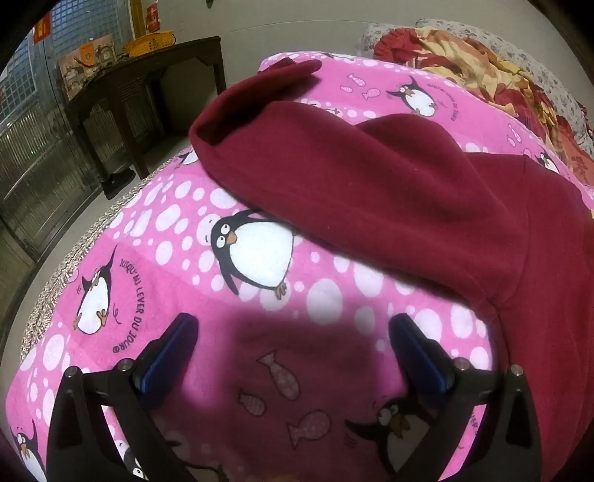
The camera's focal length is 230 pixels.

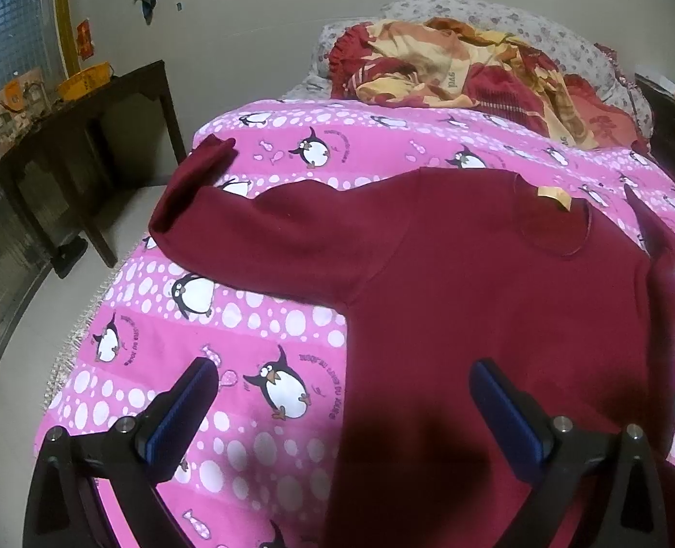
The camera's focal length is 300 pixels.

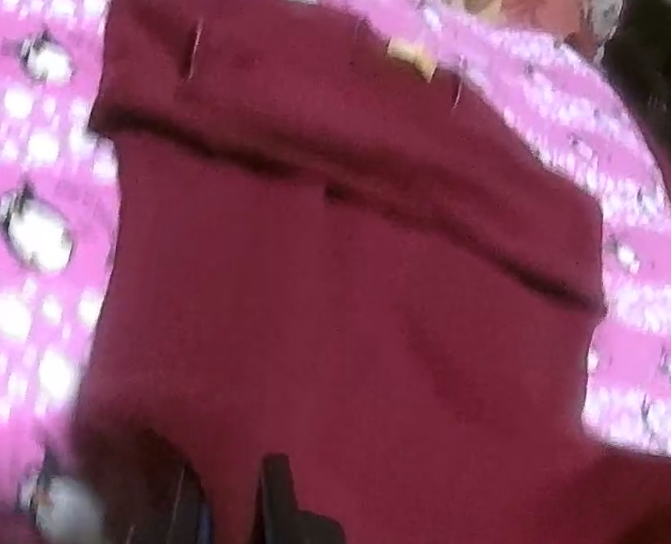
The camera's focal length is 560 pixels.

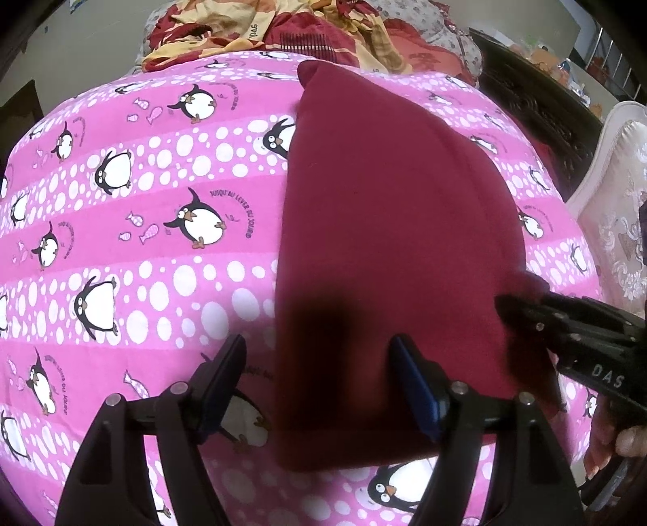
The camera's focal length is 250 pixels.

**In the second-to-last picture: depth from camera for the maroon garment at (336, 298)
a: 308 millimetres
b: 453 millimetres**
a: 308 millimetres

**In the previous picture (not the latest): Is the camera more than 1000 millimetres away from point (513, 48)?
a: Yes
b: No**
b: No

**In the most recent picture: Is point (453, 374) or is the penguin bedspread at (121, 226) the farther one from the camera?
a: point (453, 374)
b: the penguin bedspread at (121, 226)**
b: the penguin bedspread at (121, 226)

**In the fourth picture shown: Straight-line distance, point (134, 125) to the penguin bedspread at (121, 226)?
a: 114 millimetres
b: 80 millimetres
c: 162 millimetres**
a: 114 millimetres

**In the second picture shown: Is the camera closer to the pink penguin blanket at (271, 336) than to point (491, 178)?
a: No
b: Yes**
b: Yes

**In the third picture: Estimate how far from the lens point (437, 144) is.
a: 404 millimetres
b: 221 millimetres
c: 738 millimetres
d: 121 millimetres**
a: 404 millimetres

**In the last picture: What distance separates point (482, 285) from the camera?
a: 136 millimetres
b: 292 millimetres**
a: 136 millimetres

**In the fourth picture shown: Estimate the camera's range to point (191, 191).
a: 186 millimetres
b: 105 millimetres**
a: 186 millimetres

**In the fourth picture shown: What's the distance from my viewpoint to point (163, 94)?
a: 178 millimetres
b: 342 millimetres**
a: 178 millimetres

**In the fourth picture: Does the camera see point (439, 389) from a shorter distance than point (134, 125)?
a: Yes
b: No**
a: Yes

